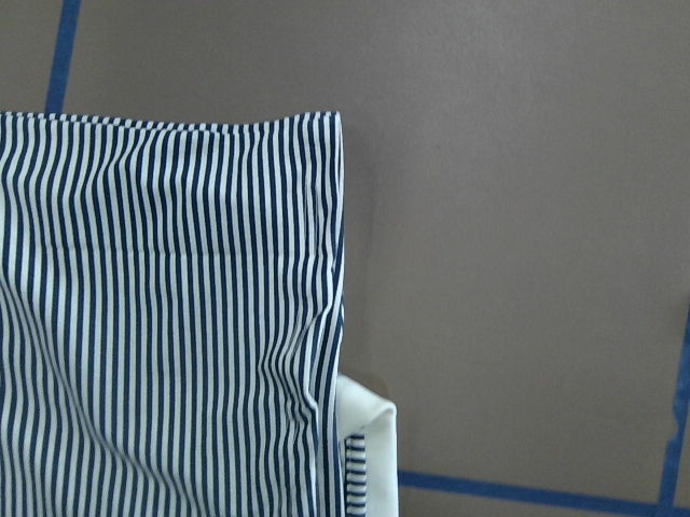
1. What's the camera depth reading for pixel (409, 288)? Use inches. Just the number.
11.6
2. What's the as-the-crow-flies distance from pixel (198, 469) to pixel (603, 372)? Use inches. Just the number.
9.6
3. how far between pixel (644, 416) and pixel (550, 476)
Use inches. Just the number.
2.7
